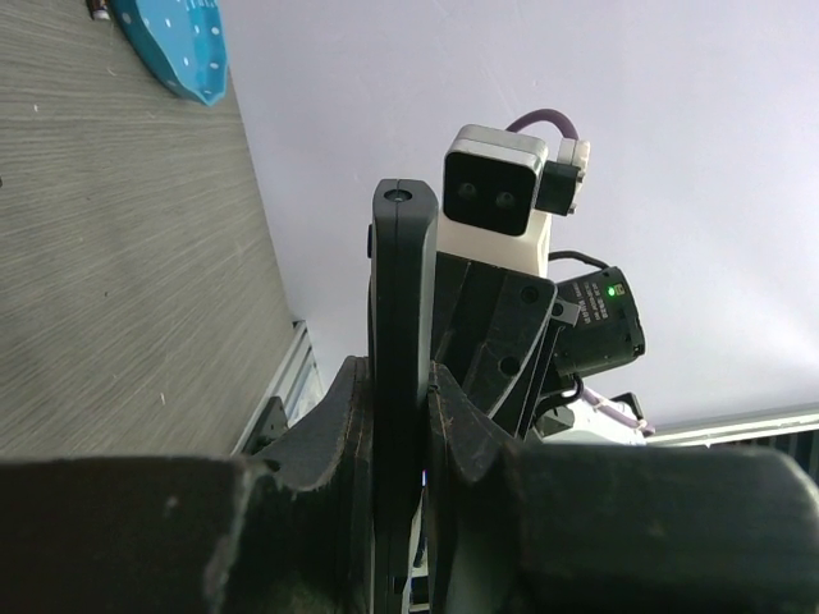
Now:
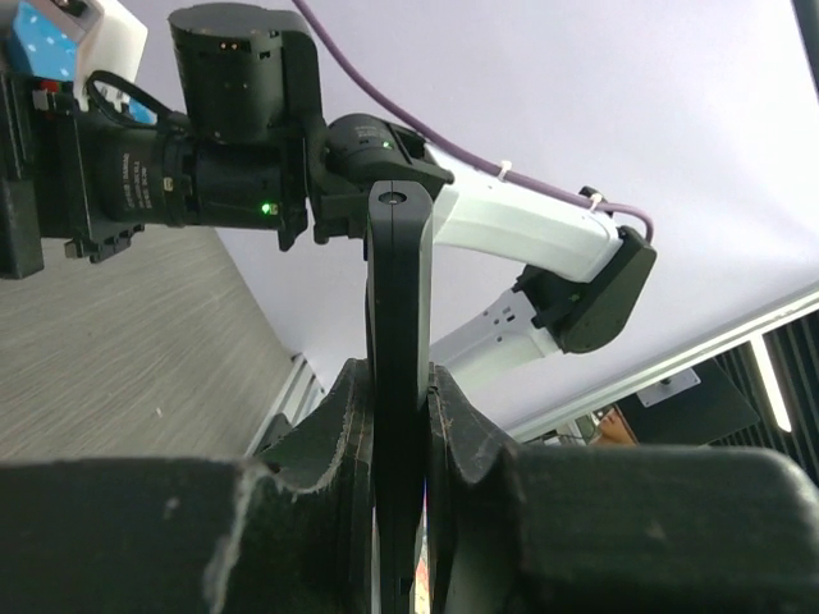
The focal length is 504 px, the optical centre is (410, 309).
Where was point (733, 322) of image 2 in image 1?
[742, 415]
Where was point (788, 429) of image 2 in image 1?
hidden
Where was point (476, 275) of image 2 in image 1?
hidden
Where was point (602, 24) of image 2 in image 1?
[736, 75]
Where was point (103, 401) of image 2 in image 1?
[106, 384]
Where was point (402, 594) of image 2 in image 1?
moved
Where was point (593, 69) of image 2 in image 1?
[708, 120]
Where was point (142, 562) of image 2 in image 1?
on the gripper
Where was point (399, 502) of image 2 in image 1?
on the gripper
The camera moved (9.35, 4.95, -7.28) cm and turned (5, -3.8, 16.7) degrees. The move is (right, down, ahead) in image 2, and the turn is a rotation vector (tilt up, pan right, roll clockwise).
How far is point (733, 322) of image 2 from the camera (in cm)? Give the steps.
In image 1: (742, 415)
Lens distortion: small
Without the rotation = (742, 415) rotated by (-5, 3.8, -16.7) degrees = (822, 355)
Parallax in x = 822 − 733 = 89 px
Pixels from centre = 822 − 410 = 412 px
Depth = (focal length × move right − pixels from centre × move ahead) ÷ parallax = (504 × 9.35 − 412 × (-7.28)) ÷ 89 = (4712.4 − (-2999.36)) ÷ 89 = 7711.76 ÷ 89 = 86.6 cm
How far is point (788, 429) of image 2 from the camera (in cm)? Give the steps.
In image 1: hidden, so can't triangulate
Estimated depth ≈ 294.8 cm
